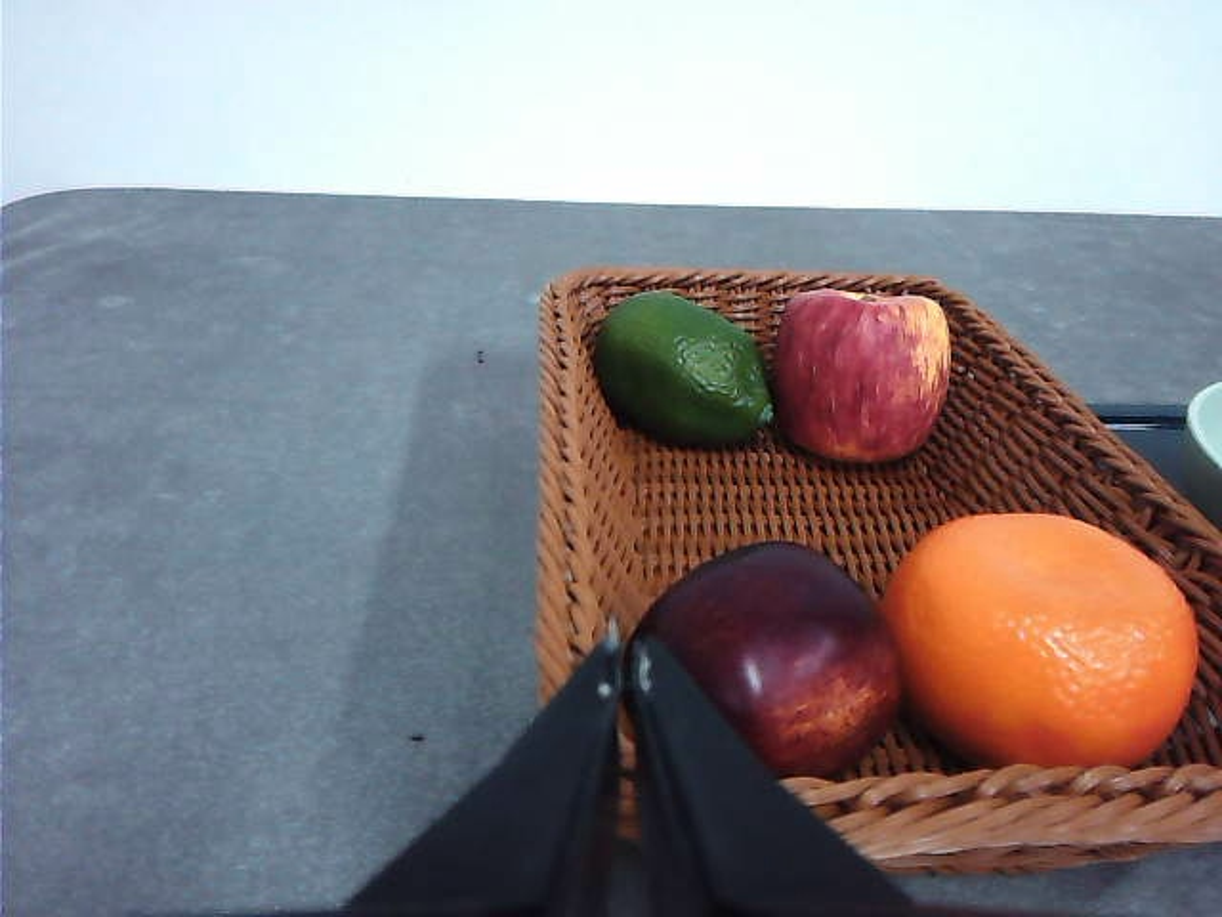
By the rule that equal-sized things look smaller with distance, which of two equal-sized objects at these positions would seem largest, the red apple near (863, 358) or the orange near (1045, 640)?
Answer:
the orange
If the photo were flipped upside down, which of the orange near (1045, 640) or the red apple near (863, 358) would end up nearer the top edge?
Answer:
the orange
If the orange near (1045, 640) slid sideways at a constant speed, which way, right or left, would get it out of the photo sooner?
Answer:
right
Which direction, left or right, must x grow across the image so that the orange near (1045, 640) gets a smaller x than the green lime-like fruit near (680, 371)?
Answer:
left
